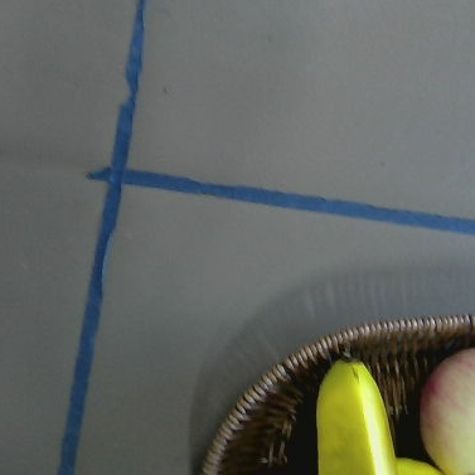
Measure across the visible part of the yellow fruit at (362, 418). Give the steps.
Actual size ≈ 3.8 cm
Edges: (316, 420), (387, 417)
Apparent size = sqrt((387 - 316)^2 + (420 - 417)^2) = 71 px
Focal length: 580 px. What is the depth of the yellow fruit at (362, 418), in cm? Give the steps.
Depth = focal length * actual size / apparent size = 580 * 3.8 / 71 = 31.0 cm
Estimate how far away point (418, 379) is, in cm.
35.5
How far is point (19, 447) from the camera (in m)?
0.359
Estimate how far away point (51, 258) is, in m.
0.361
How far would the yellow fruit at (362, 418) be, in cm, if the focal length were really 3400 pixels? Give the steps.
Depth = focal length * actual size / apparent size = 3400 * 3.8 / 71 = 182.0 cm
